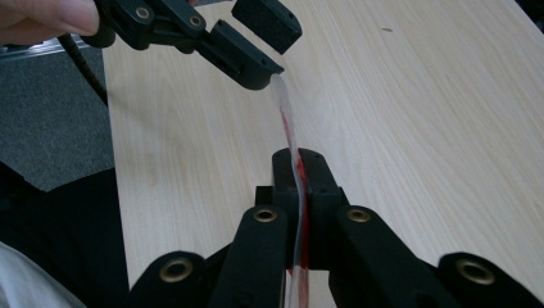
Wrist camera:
What distance separates the point at (239,163) from the point at (334,136)? Use centimeters. Don't use digits. -> Eleven centimetres
What is the Euclidean distance between the point at (44,217) and the point at (214,164)? Use centimeters. Don't use digits. -> Twenty-three centimetres
How far does the camera sit from the point at (144,130)? Use centimeters. Don't use digits. -> Thirty-one centimetres
I need to know which is nearer the camera, the point at (456,248) or the point at (44,217). -> The point at (456,248)
What's the distance to the point at (214,164) from the camera position? Use centimeters. Don't use digits. -> Thirty centimetres
What distance separates the point at (144,130) from the point at (456,248)? Use centimeters. Don't use digits. -> Thirty-five centimetres
